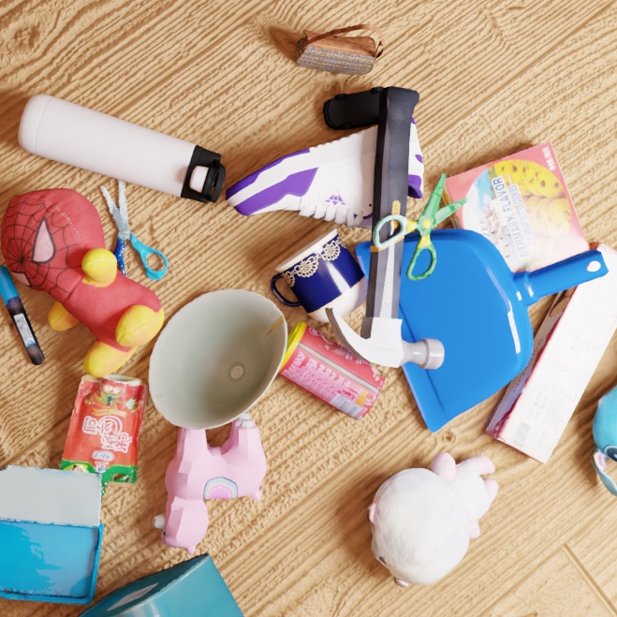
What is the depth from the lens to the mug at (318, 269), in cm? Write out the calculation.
Edge pixels: (278, 300), (352, 253)
Physical size across the view: about 10.2 cm
Size in pixels = sqrt((352 - 278)^2 + (300 - 253)^2) = 88 px
Focal length: about 860 px
Depth = focal length * physical size / size in pixels = 860 * 10.2 / 88 = 99.7 cm
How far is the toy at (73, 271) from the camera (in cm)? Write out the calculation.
Edge pixels: (16, 196), (137, 349)
Physical size across the view: about 21.6 cm
Size in pixels = sqrt((137 - 16)^2 + (349 - 196)^2) = 195 px
Depth = focal length * physical size / size in pixels = 860 * 21.6 / 195 = 95.3 cm
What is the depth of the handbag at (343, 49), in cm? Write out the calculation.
Edge pixels: (295, 50), (382, 50)
Physical size across the view: about 9.6 cm
Size in pixels = 382 - 295 = 87 px
Depth = focal length * physical size / size in pixels = 860 * 9.6 / 87 = 94.9 cm
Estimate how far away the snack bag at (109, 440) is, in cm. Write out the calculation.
Edge pixels: (121, 375), (104, 492)
Physical size across the view: about 13.5 cm
Size in pixels = sqrt((121 - 104)^2 + (492 - 375)^2) = 118 px
Depth = focal length * physical size / size in pixels = 860 * 13.5 / 118 = 98.4 cm
